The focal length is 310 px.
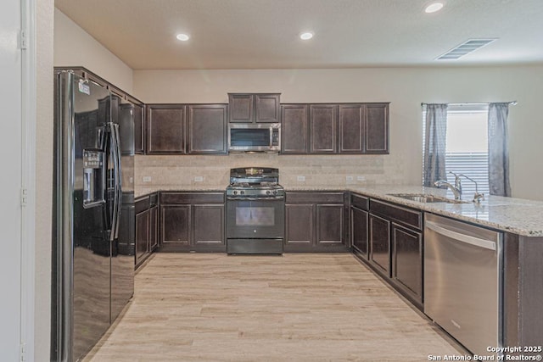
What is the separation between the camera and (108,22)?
137 inches

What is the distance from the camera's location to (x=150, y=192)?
417 centimetres

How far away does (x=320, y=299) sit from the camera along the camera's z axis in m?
2.97

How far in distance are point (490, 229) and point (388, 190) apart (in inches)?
94.2

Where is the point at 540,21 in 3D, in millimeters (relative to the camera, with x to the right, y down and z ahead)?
(3006, -1785, 3461)

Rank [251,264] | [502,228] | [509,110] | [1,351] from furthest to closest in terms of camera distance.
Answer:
1. [509,110]
2. [251,264]
3. [502,228]
4. [1,351]

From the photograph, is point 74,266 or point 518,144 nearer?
point 74,266

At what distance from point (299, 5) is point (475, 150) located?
151 inches

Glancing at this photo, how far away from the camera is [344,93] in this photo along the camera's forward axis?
5152mm

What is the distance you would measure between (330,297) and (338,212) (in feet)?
5.84

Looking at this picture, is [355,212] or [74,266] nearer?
[74,266]

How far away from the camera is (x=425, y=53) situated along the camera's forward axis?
14.6 ft

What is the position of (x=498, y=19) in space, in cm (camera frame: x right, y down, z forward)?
(250, -177, 340)

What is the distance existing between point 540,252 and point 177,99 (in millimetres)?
4937

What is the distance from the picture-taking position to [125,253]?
2674 mm

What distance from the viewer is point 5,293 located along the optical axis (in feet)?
4.75

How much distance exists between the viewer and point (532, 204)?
256 centimetres

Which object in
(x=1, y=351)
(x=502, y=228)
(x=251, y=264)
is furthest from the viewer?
(x=251, y=264)

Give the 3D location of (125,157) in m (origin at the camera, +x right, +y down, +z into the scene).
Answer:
(-1.25, -0.20, 2.67)

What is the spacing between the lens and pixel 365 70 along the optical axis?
514 cm

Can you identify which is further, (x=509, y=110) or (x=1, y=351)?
(x=509, y=110)

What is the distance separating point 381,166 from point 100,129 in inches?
169

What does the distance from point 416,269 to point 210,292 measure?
196 cm
